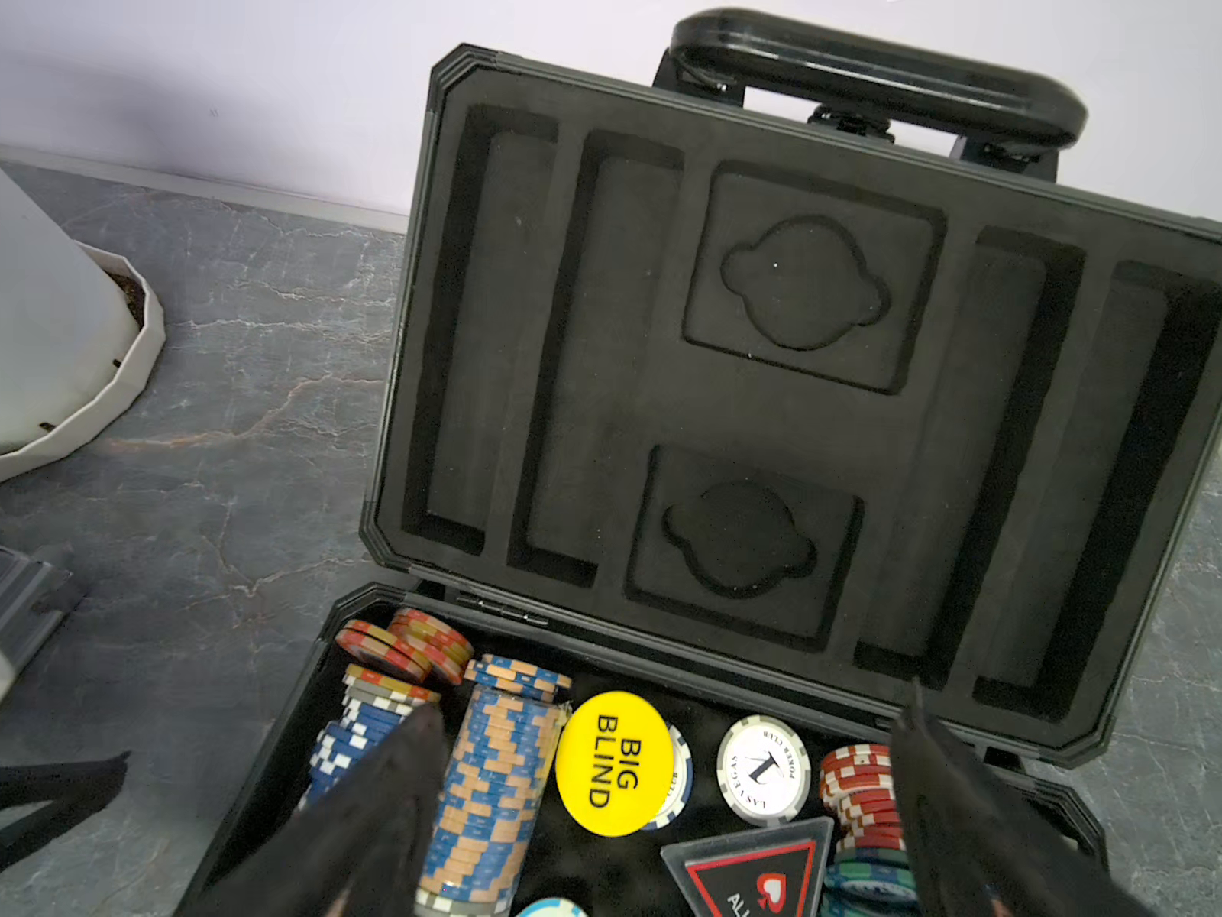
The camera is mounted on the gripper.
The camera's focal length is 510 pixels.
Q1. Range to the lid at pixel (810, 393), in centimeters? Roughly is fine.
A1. approximately 20 centimeters

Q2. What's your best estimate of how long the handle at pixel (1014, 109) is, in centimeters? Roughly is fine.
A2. approximately 13 centimeters

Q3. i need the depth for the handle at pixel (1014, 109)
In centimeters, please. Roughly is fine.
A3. approximately 16 centimeters

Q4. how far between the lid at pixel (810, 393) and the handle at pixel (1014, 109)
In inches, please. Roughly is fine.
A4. approximately 4 inches

